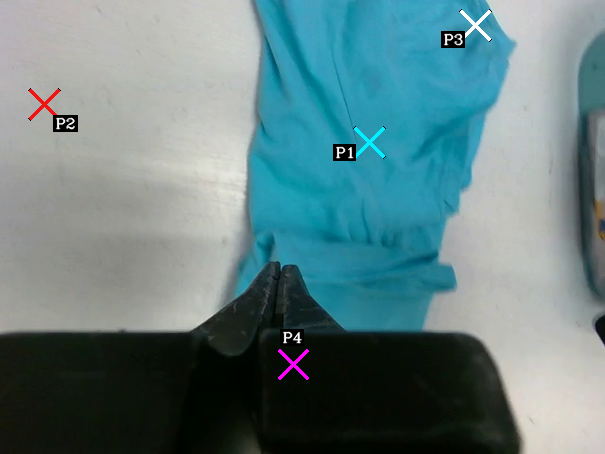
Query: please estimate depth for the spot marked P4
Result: 33 millimetres
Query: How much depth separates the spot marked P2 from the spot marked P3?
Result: 90 millimetres
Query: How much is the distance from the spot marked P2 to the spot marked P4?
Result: 279 millimetres
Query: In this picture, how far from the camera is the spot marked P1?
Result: 305 millimetres
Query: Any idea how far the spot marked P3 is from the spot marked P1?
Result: 152 millimetres
